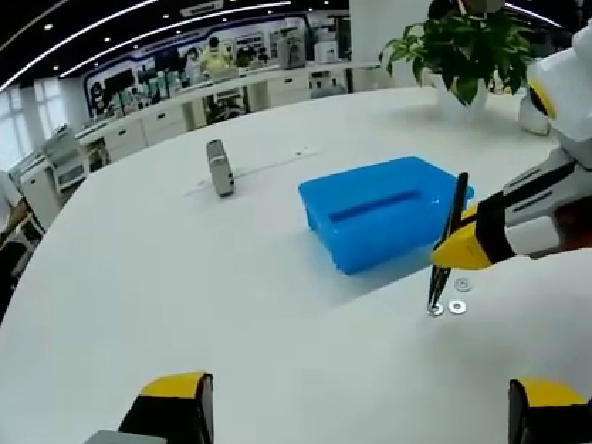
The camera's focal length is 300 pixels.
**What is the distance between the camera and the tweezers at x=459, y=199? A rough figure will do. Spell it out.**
Eighteen centimetres.

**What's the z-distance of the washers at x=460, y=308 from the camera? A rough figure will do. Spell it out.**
Twenty-two centimetres.

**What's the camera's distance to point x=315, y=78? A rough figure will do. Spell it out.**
Three hundred fifty-two centimetres.

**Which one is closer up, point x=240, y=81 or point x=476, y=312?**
Point x=476, y=312.

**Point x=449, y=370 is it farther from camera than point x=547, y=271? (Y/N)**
N.

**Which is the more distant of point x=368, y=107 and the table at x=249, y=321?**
Point x=368, y=107.

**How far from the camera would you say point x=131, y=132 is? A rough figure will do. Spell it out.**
Two hundred thirteen centimetres.

